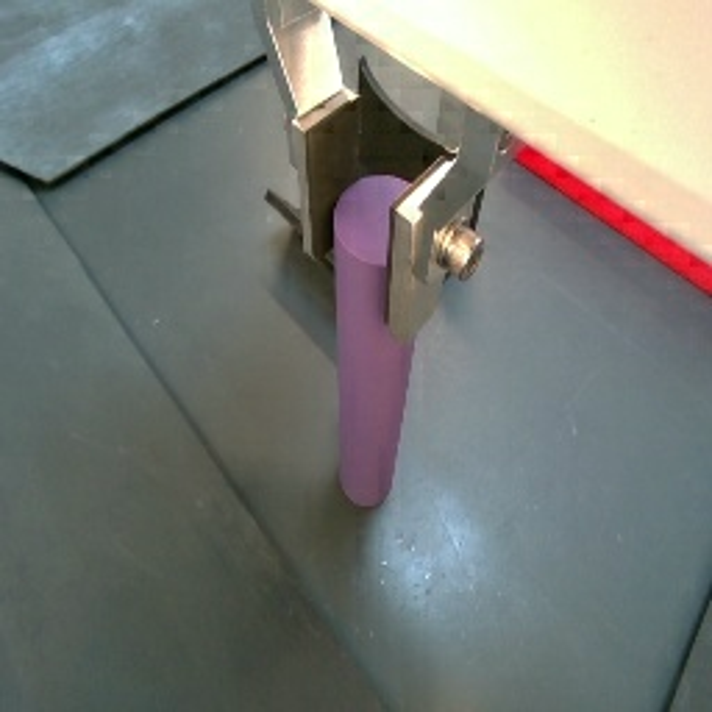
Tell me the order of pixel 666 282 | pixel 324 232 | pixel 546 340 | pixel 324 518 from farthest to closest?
pixel 666 282 → pixel 546 340 → pixel 324 518 → pixel 324 232

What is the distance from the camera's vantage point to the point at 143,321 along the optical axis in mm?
316

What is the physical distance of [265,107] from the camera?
43.4cm

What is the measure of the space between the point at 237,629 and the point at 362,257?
13.6 cm

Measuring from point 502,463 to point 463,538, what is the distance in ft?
0.150

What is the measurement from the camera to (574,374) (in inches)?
11.63

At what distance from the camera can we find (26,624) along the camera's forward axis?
14.6 centimetres

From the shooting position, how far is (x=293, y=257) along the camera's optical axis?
344mm

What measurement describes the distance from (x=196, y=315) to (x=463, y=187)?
0.844 ft

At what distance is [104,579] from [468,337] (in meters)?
0.242

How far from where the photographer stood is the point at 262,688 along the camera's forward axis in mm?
177

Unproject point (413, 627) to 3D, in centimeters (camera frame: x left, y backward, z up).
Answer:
(-3.4, -22.8, -10.8)

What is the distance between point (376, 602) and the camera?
23.3 centimetres

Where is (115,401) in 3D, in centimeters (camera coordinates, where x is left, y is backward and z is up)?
(13.1, -24.4, -2.0)

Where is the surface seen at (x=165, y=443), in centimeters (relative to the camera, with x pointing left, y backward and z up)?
(10.2, -24.3, -3.7)

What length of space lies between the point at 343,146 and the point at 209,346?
0.201 meters

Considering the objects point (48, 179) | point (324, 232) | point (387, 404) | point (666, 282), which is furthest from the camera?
point (48, 179)

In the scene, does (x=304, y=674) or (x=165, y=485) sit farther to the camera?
(x=165, y=485)

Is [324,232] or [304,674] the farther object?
[304,674]

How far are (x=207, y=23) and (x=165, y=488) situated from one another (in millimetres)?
379

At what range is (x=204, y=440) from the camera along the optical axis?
0.902 ft

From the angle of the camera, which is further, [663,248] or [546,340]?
[663,248]

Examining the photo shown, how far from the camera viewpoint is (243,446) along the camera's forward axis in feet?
0.895
